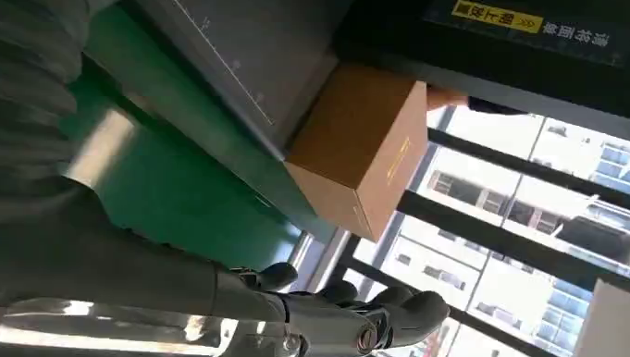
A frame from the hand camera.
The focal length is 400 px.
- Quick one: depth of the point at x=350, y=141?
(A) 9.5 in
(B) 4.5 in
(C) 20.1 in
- (C) 20.1 in
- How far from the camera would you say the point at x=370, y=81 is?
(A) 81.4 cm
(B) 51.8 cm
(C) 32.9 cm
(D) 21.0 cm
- (B) 51.8 cm
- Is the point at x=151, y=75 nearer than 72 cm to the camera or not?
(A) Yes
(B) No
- (A) Yes
